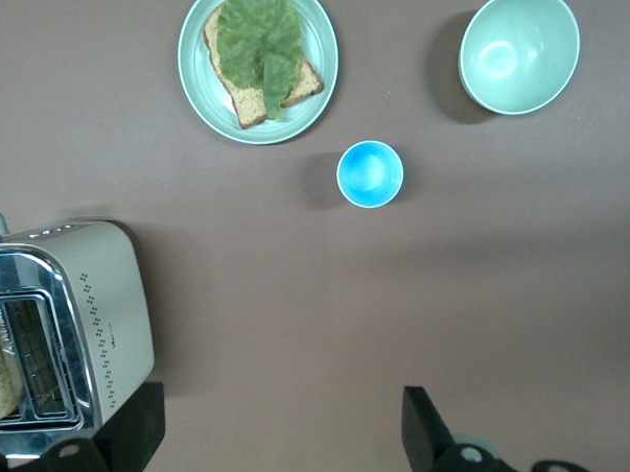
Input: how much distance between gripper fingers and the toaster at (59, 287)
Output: 35.2 centimetres
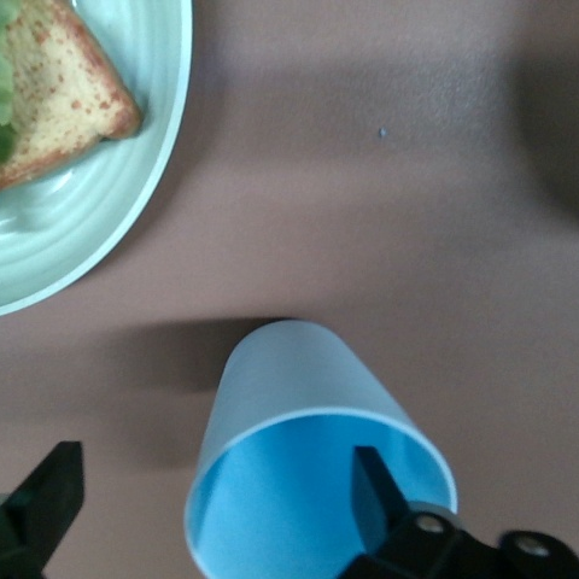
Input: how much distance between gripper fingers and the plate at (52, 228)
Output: 10.9 centimetres
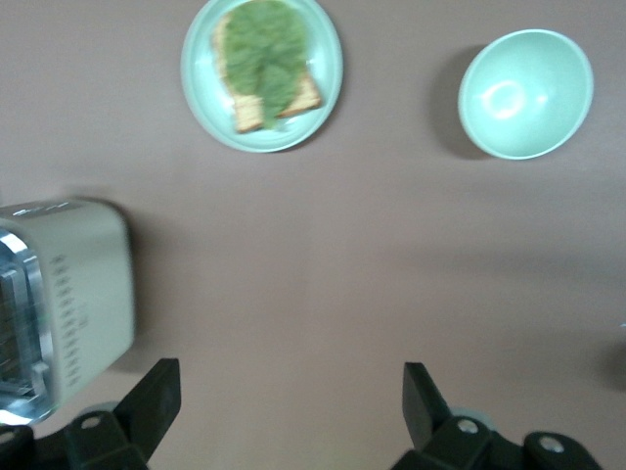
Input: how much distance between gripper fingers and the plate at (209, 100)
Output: 43.0 centimetres
